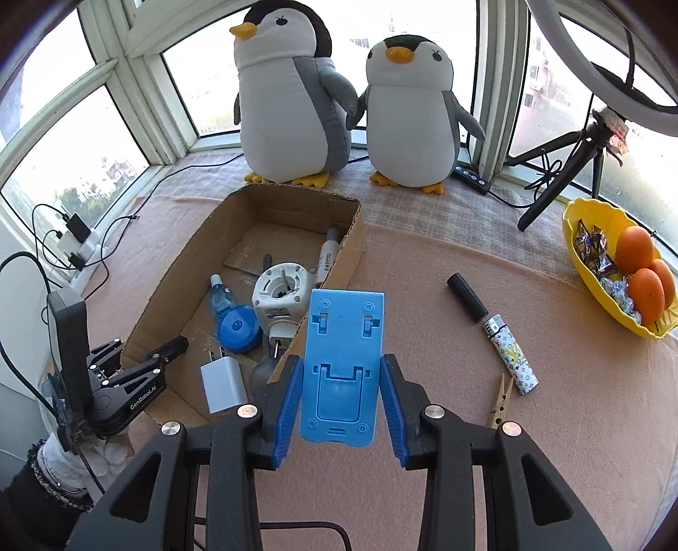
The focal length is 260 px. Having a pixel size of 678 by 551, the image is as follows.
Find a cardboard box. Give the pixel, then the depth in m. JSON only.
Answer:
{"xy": [178, 276], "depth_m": 0.249}

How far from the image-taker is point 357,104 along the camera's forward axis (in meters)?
0.272

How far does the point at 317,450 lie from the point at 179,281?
224 millimetres

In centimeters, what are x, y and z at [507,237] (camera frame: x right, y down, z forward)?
(21.2, -7.2, 27.8)

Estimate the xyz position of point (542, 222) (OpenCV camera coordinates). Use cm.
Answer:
(29.1, -10.4, 28.5)

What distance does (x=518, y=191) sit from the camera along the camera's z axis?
0.313 m

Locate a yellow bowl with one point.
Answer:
[580, 211]

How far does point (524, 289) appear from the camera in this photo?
0.785ft

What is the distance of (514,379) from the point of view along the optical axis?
0.640 feet

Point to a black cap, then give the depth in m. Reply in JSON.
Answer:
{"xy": [468, 297], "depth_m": 0.232}

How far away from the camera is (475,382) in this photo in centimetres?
20.5

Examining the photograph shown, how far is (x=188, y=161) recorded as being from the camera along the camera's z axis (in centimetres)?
51.4

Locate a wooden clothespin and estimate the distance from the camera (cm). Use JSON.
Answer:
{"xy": [500, 401], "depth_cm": 18.3}

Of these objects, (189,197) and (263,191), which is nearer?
(263,191)

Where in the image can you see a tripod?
[564,170]

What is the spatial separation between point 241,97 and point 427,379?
0.422 m

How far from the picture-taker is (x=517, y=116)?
0.248 m

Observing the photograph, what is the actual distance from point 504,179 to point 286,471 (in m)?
0.479

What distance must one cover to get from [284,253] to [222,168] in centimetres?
31.7

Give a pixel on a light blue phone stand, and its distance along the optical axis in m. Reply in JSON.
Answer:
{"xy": [341, 367], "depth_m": 0.112}

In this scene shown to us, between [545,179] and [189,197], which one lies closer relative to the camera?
[545,179]

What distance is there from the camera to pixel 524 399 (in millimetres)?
186

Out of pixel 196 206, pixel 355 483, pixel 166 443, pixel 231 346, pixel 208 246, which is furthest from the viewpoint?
pixel 196 206
